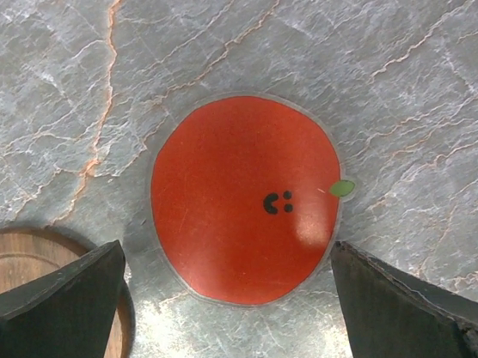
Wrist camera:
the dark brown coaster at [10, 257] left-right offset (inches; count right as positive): -4
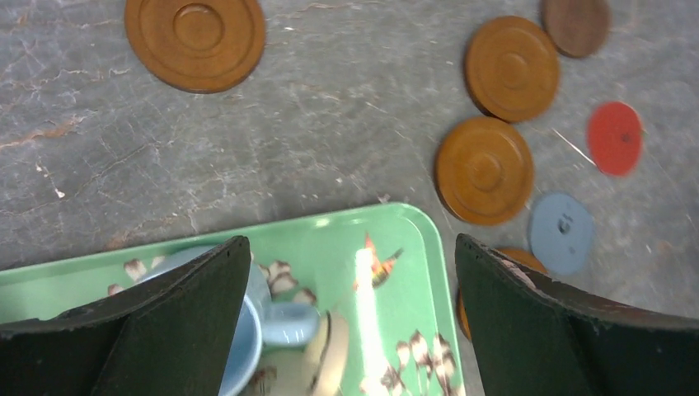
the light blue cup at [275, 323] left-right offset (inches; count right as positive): -2
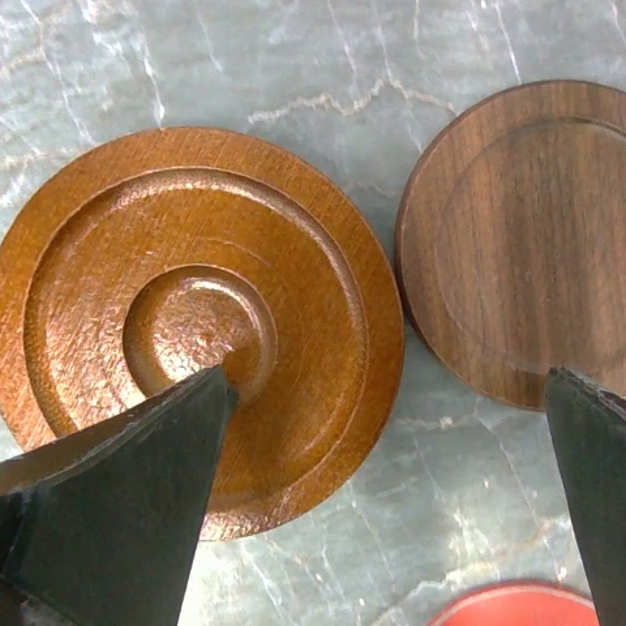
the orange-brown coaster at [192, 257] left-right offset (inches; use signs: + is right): -2
